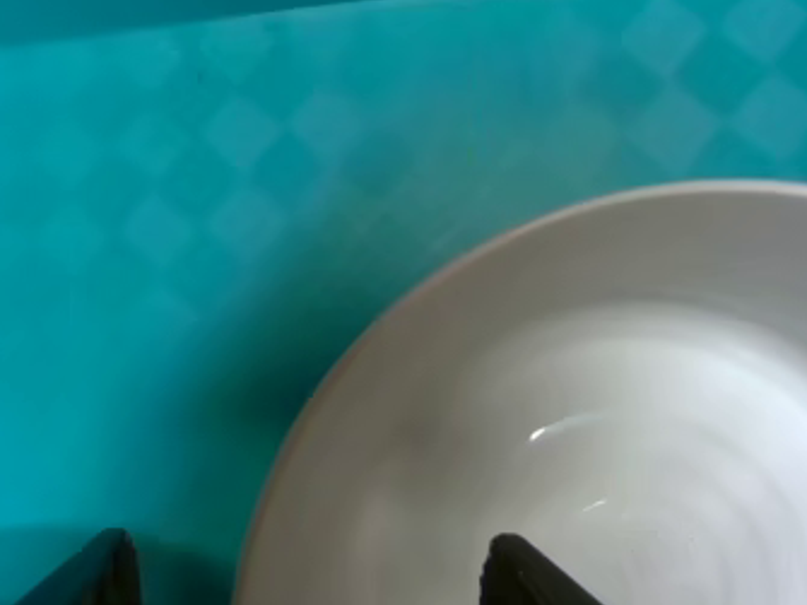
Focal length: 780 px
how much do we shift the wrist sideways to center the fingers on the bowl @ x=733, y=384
right: 2.8 inches
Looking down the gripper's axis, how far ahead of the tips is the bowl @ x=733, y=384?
1.6 inches
